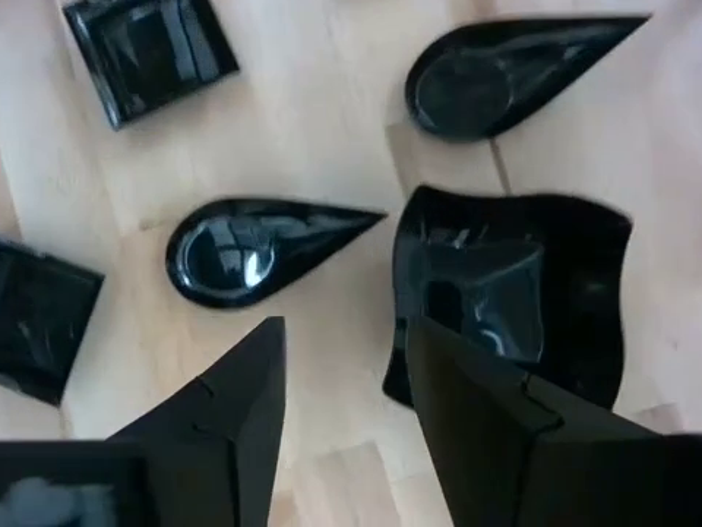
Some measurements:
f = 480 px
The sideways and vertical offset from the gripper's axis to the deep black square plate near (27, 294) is 14.1 cm to the left and 3.6 cm down.
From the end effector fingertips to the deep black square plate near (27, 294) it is 17.7 cm.
